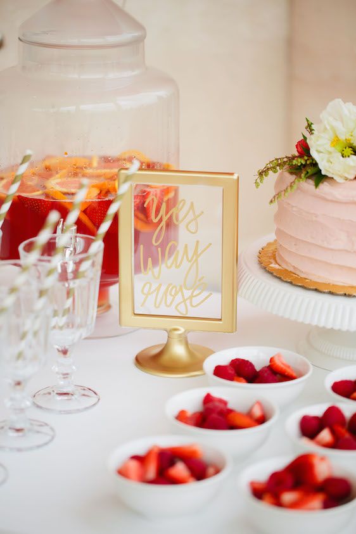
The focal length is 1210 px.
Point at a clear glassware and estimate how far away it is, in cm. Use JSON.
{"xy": [69, 321], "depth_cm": 113.0}
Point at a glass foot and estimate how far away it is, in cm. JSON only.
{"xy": [66, 399], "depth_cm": 119.0}
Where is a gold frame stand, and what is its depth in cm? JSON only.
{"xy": [173, 356], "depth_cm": 127.3}
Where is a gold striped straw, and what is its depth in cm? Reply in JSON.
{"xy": [54, 263], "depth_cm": 103.9}
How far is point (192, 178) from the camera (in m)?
1.196
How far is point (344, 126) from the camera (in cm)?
125.2
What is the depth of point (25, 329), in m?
1.038
